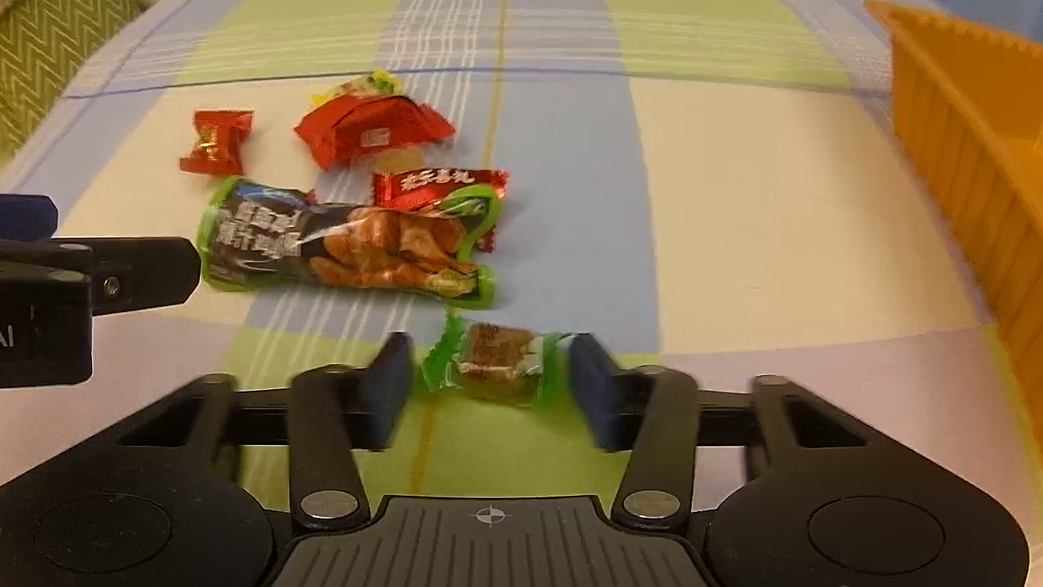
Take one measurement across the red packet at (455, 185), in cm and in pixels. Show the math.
Actual size ≈ 5.3 cm
Edge pixels: (373, 194), (507, 181)
Size in pixels = √((507 - 373)² + (194 - 181)²) = 135 px
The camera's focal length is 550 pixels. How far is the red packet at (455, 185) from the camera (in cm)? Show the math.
Depth = focal length · actual size / size in pixels = 550 · 5.3 / 135 = 21.6 cm
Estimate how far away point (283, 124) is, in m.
0.278
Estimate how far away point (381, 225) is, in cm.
18.1
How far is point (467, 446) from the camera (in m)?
0.152
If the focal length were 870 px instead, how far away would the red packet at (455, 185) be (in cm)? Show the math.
Depth = focal length · actual size / size in pixels = 870 · 5.3 / 135 = 34.2 cm
